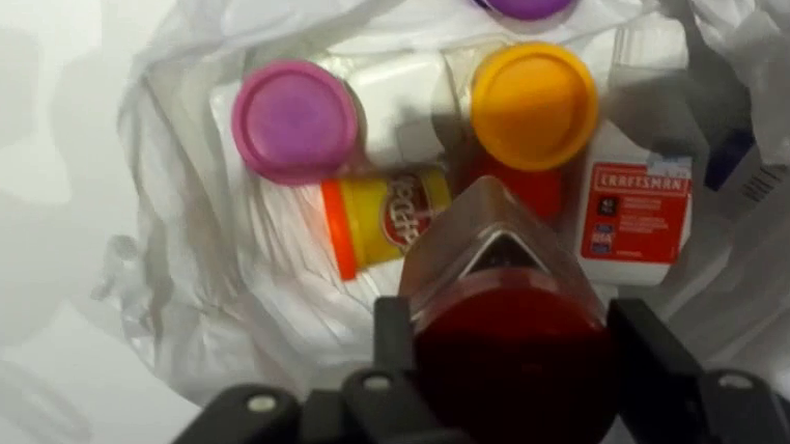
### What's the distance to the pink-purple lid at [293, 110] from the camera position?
30.8 centimetres.

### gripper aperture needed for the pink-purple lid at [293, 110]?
5.1 centimetres.

